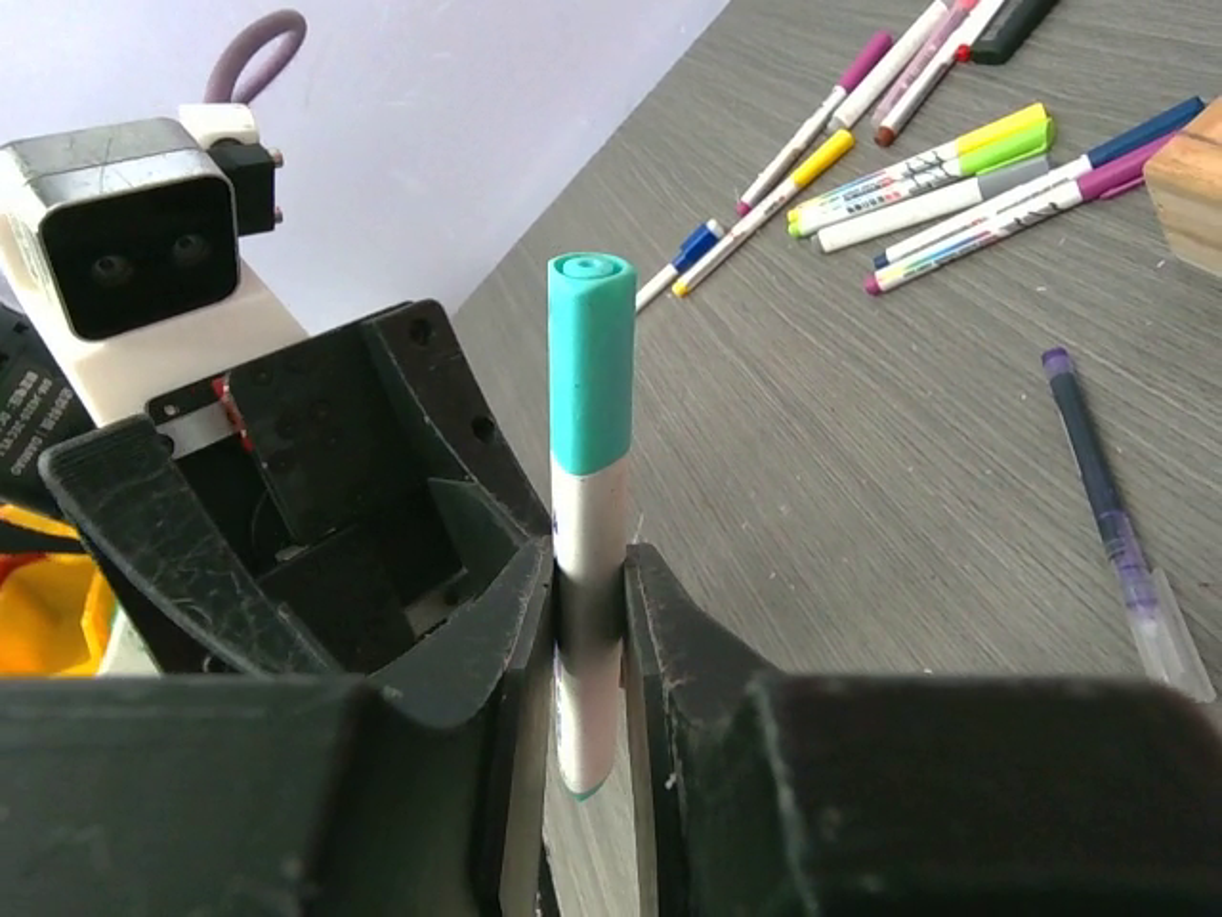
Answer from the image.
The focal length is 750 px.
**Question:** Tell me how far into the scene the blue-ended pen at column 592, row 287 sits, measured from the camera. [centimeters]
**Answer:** 9.7 centimeters

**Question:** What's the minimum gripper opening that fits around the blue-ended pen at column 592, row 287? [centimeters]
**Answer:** 1.2 centimeters

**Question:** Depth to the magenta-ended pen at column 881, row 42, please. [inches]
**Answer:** 18.5 inches

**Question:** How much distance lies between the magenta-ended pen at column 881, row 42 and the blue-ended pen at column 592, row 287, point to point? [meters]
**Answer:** 0.481 meters

